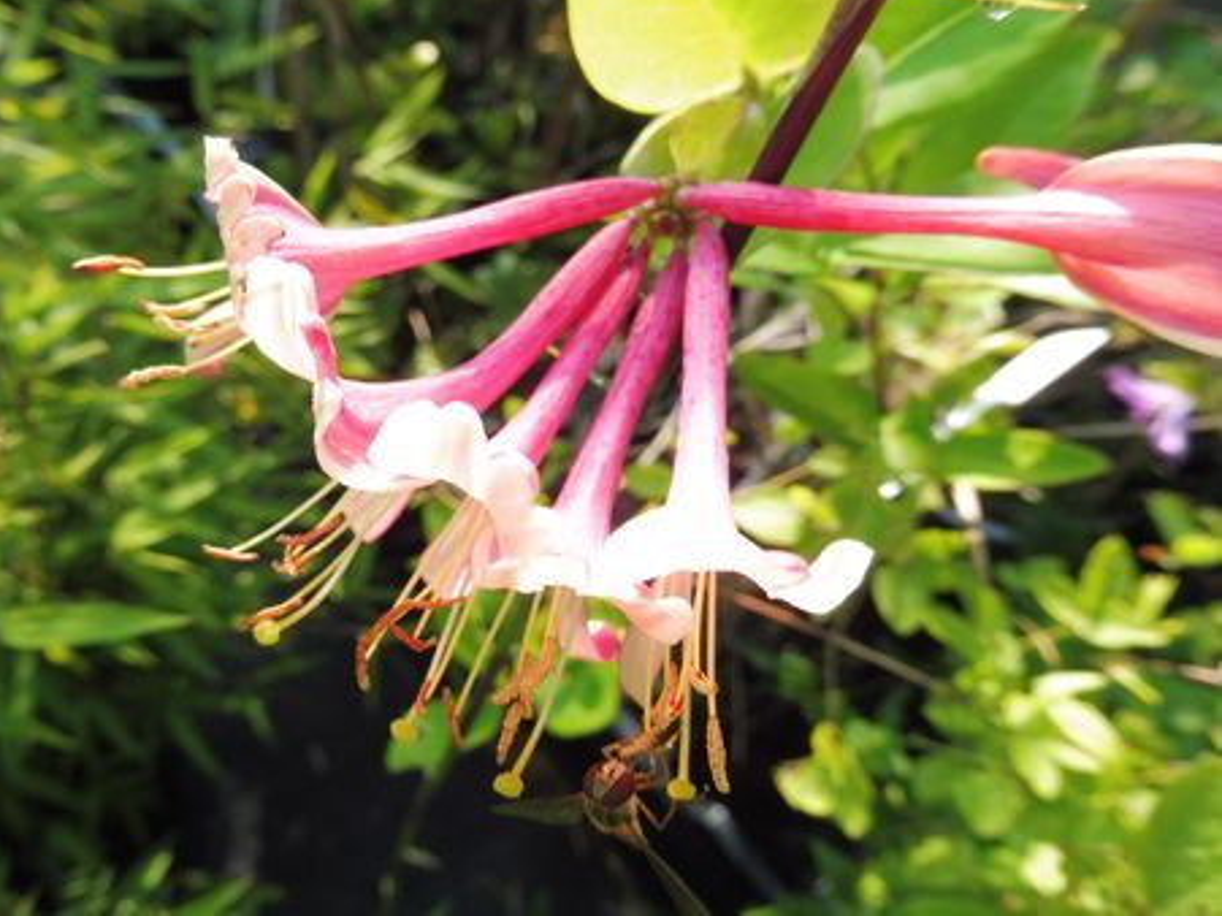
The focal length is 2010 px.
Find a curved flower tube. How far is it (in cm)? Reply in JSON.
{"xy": [703, 532], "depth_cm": 16.5}
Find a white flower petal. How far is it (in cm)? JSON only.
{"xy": [830, 578], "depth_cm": 16.1}
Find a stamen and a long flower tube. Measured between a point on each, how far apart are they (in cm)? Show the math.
Stamen: at (711, 692), depth ≈ 17.3 cm
Long flower tube: at (331, 258), depth ≈ 18.3 cm
Offset in the image plane ≈ 5.1 cm
Depth offset = 18.3 - 17.3 = 1.0 cm
Total distance = √(offset in the image plane² + depth offset²) = √(5.1² + 1.0²) = 5.2 cm
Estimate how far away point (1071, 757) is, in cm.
26.1
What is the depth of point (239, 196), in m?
0.176
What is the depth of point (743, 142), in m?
0.194
